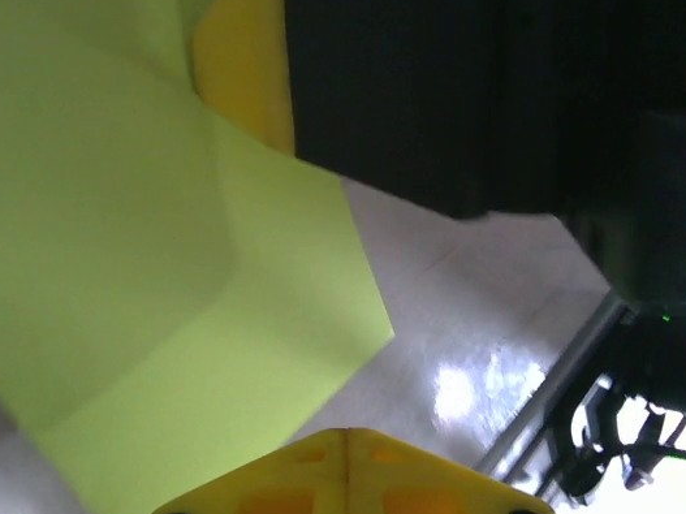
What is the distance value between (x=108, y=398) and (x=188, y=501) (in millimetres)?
55

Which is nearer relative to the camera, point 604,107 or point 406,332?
point 604,107

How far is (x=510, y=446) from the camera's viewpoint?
0.743ft

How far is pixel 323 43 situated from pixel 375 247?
3.25 inches

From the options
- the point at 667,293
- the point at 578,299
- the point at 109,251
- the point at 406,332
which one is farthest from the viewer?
the point at 578,299

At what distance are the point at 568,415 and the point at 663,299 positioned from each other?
21.4 cm

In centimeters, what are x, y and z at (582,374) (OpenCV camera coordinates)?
(12.5, 6.1, 26.3)

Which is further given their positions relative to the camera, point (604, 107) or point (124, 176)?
point (124, 176)

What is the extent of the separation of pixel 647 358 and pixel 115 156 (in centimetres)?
28.9

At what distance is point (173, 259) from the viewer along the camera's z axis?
0.384 feet

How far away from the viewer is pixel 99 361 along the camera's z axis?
0.356 ft

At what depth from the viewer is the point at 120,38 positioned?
0.104 meters

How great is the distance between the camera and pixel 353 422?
0.160m

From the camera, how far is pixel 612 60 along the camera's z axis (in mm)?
76

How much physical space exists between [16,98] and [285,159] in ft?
0.198

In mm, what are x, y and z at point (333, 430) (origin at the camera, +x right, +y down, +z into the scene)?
(-2, 30, 88)

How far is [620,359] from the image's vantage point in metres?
0.281

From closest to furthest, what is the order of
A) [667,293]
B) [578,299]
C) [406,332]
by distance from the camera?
1. [667,293]
2. [406,332]
3. [578,299]

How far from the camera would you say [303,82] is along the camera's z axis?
86mm

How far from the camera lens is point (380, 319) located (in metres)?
0.163

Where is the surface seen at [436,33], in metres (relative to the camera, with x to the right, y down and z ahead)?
(0.014, -0.035, 0.079)

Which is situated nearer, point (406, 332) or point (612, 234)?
point (612, 234)

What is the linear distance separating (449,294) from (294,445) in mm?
115
